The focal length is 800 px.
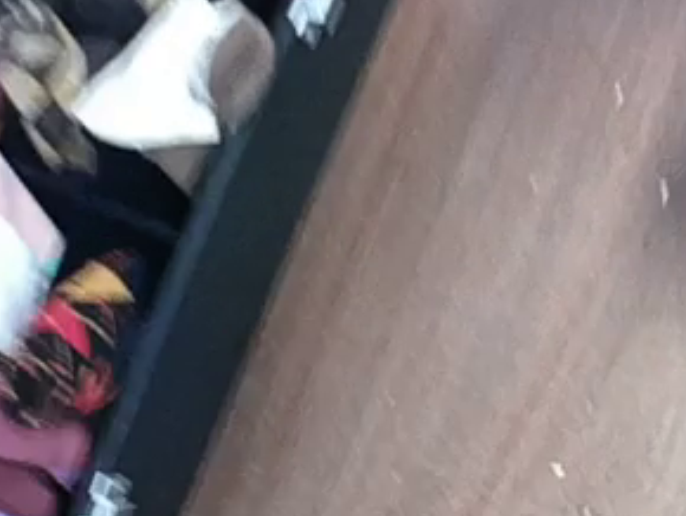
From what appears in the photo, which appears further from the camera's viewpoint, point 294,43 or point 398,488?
point 398,488

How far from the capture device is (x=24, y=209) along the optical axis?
1.193 ft

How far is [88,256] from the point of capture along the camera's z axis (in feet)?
1.19

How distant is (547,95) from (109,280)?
0.21m

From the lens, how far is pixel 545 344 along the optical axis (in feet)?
1.05

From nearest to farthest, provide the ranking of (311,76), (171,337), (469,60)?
(171,337) < (311,76) < (469,60)

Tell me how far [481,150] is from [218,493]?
0.20 metres

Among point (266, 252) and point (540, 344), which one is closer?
point (540, 344)

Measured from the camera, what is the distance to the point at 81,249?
36.5 cm

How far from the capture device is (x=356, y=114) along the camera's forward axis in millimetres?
373

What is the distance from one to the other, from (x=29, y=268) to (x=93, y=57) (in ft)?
0.35

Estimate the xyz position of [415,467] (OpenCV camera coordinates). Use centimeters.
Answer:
(3.1, 8.9, 33.1)

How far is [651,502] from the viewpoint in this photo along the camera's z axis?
0.960 ft

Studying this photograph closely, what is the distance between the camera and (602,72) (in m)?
0.33

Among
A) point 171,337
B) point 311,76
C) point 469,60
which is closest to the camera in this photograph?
point 171,337

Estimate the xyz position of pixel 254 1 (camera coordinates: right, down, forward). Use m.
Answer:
(-0.044, -0.128, 0.383)

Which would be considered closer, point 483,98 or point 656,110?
point 656,110

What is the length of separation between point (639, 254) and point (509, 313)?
6.0 cm

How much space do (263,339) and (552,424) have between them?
137mm

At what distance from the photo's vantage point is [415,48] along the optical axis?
1.211ft

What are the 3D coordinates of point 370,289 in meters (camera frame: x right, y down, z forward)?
(0.012, 0.014, 0.355)

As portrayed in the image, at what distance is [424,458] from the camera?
33.0 cm

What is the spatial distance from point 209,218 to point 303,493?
0.435 feet
